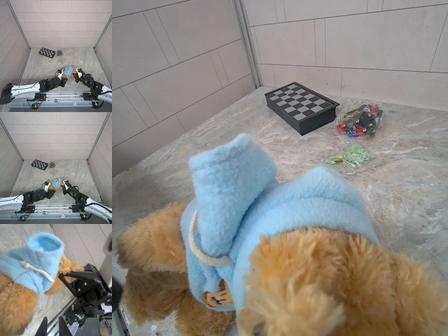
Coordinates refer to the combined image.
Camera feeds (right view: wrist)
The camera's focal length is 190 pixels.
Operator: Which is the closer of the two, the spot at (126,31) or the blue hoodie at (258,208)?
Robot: blue hoodie at (258,208)
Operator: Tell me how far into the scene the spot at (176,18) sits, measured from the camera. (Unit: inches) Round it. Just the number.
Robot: 25
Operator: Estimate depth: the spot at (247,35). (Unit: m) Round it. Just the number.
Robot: 0.79
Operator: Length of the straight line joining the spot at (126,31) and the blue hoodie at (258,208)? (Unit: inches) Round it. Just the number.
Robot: 28
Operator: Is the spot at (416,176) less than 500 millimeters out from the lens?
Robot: Yes.
